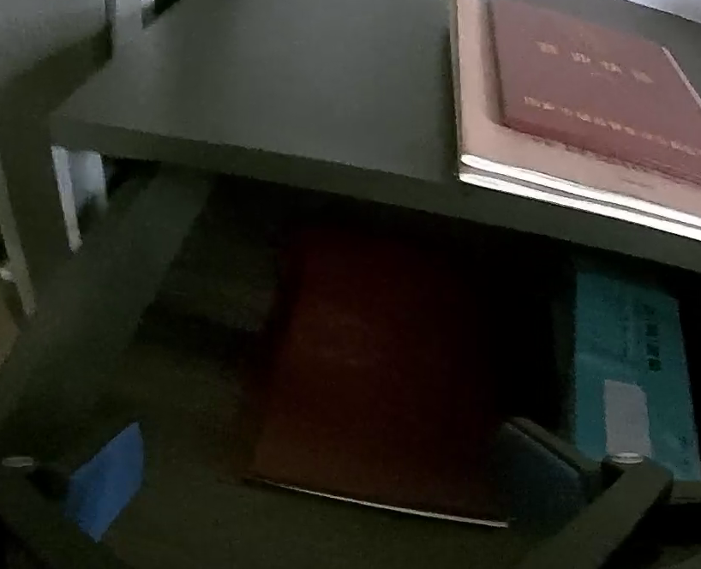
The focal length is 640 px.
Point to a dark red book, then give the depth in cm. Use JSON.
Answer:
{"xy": [380, 357], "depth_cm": 40.0}

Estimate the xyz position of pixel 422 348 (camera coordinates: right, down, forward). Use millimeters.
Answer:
(47, 41, 409)

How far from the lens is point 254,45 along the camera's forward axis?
397 millimetres

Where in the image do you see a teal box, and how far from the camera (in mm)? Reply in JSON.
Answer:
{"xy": [632, 367], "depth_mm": 374}

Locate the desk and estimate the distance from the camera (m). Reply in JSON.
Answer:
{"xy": [320, 99], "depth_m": 0.349}

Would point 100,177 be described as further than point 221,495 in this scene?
Yes

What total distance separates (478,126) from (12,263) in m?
0.72

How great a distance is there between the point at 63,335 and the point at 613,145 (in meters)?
0.29

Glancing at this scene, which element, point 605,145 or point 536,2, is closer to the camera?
point 605,145

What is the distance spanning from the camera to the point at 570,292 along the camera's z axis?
16.47 inches

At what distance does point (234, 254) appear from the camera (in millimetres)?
454

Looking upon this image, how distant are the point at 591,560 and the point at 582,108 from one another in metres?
0.30

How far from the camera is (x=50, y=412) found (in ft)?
0.96

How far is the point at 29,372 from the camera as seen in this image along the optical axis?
10.41 inches

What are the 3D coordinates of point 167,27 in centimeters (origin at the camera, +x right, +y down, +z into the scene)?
(-12.8, -18.1, 41.1)

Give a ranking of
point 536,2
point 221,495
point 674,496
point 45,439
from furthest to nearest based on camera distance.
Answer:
point 536,2, point 221,495, point 45,439, point 674,496

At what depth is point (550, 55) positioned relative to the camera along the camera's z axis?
14.79 inches

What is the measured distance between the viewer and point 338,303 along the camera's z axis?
430mm

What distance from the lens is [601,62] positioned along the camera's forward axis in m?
0.39

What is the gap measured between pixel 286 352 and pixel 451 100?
0.604 ft
